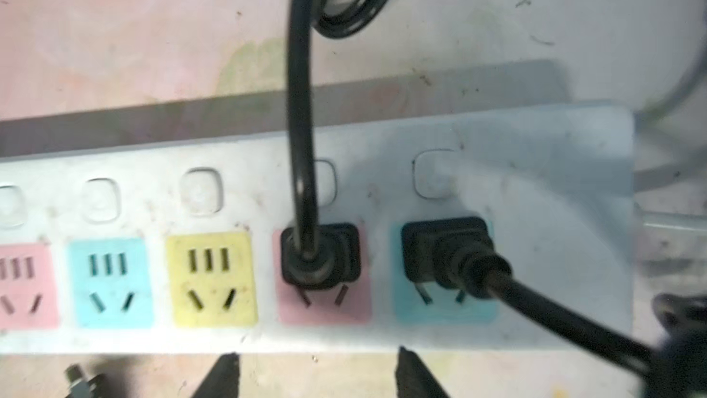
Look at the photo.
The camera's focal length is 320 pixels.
An arrow in the image starts at the black two-prong plug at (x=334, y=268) and ends at the power strip. Ignoring vertical movement, which way does it point, left or right?
[A] right
[B] left

B

Suppose the power strip is slid to the left in the camera's view while the gripper stays still. Relative to the gripper, is the power strip moving away from it or toward it?
[A] toward it
[B] away from it

B

